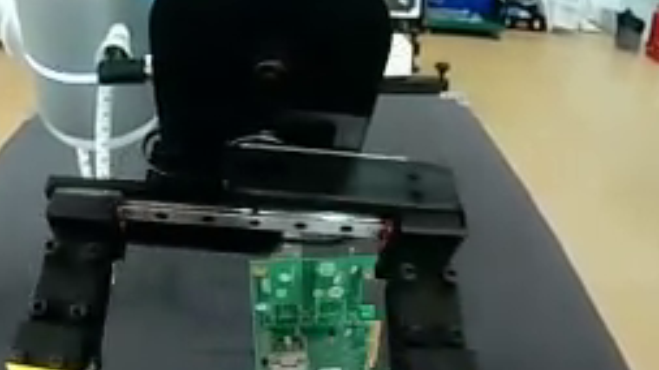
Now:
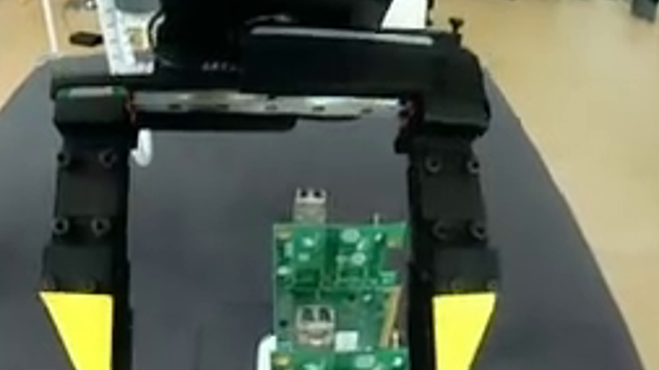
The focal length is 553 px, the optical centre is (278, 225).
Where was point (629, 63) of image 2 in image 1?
[614, 96]
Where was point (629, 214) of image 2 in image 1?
[622, 246]
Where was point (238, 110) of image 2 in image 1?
moved
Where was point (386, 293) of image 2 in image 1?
[367, 326]
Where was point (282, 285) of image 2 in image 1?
[261, 322]
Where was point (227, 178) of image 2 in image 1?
hidden
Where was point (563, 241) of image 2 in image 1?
[551, 271]
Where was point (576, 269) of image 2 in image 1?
[565, 298]
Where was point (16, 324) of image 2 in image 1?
out of view
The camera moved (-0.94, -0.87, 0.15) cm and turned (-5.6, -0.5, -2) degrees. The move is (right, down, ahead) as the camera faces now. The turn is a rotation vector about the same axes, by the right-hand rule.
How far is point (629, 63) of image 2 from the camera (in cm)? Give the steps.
In image 1: (614, 96)
Lens distortion: too large to triangulate
Depth ~ 262.9 cm
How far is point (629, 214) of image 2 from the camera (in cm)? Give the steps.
In image 1: (622, 246)
Lens distortion: too large to triangulate
Depth ~ 163.6 cm
